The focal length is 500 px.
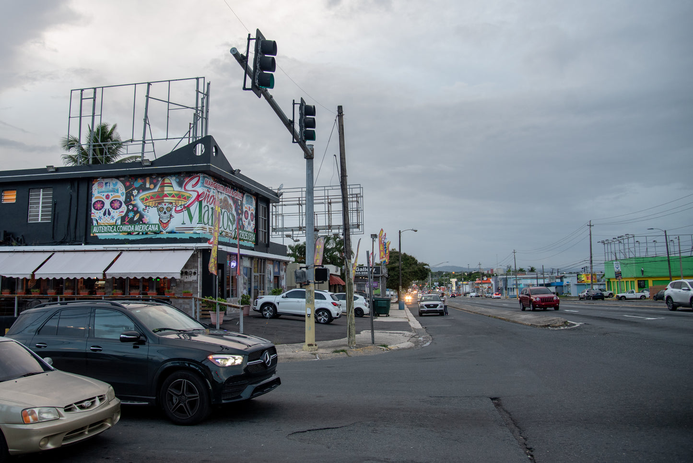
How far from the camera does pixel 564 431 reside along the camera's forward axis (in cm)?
592

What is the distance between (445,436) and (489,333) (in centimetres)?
1467

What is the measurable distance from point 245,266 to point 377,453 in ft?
75.9

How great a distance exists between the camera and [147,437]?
232 inches

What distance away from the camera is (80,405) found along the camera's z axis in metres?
5.13

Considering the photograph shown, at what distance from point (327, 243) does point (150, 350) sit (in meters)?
44.8

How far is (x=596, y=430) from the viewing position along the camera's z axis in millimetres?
5918

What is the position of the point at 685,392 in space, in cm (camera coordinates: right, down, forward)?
(525, 249, 771)

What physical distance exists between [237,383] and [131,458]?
1561 millimetres

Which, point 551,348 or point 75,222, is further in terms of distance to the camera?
point 75,222

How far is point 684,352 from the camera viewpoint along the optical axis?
1165 cm

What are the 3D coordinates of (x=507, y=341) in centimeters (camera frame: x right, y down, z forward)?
(528, 361, 1638)

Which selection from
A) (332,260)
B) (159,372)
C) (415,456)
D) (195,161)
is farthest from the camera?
(332,260)

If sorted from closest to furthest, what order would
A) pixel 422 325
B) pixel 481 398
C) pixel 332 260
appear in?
pixel 481 398
pixel 422 325
pixel 332 260

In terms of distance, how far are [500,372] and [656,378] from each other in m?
2.74

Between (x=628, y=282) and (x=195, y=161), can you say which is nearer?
(x=195, y=161)

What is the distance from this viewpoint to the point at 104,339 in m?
6.92

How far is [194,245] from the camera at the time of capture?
2238 cm

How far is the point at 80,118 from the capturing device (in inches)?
1038

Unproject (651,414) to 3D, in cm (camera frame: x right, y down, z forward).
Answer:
(401, 240, 654)

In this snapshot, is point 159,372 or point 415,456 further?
point 159,372

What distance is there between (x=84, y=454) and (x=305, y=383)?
4578 mm

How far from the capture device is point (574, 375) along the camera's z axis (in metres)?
9.52
